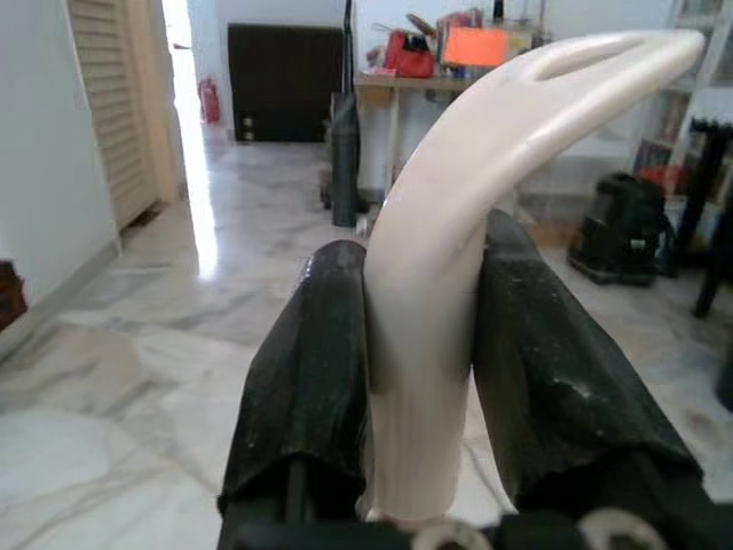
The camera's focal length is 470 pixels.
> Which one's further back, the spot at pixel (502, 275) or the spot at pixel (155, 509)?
The spot at pixel (155, 509)
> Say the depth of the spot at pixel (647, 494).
78 mm
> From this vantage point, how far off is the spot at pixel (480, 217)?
66 mm
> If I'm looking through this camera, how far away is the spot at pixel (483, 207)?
64 mm
